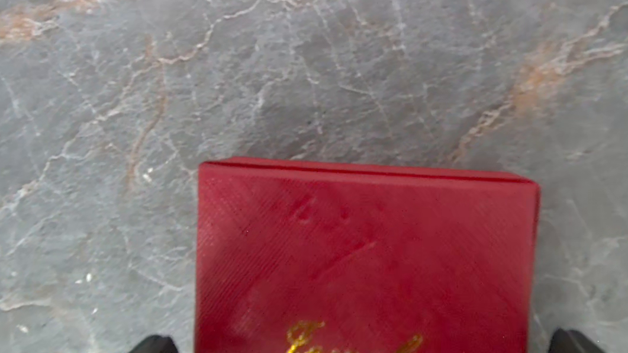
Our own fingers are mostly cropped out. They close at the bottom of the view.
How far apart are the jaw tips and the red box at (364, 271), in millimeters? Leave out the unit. 18
